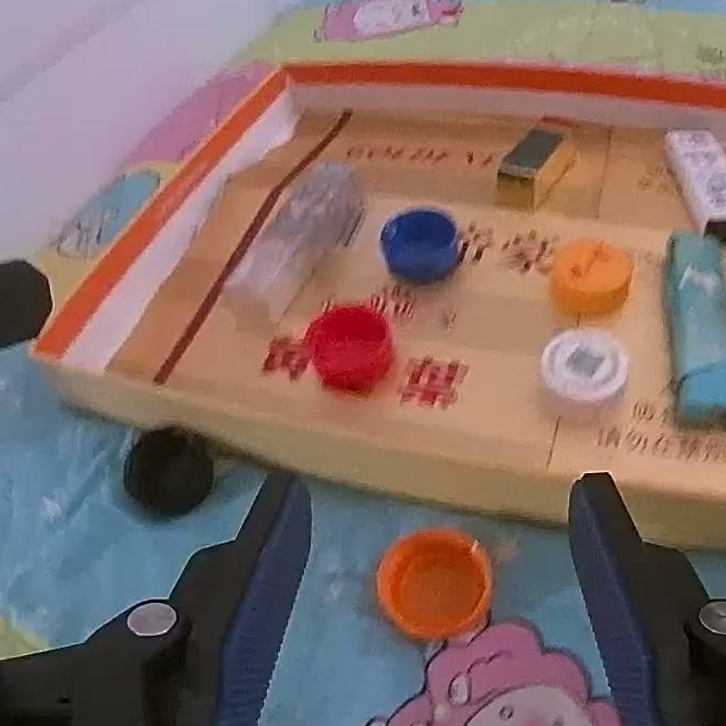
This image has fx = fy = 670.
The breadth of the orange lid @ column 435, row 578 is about 3.1 cm.
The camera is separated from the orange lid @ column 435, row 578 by 17.6 cm.
